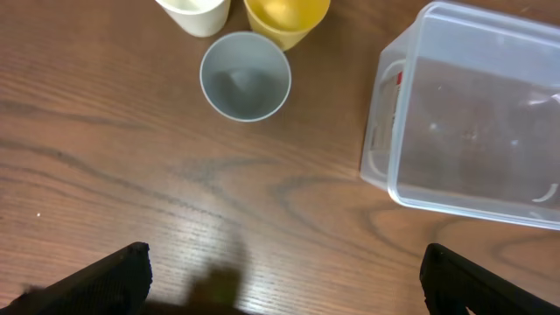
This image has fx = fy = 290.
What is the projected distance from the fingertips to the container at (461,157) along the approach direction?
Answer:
The container at (461,157) is 257 mm ahead.
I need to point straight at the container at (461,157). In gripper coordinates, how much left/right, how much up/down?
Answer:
The gripper should go 231 mm right and 86 mm down.
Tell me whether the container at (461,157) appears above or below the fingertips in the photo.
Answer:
The container at (461,157) appears above the fingertips in the photo.
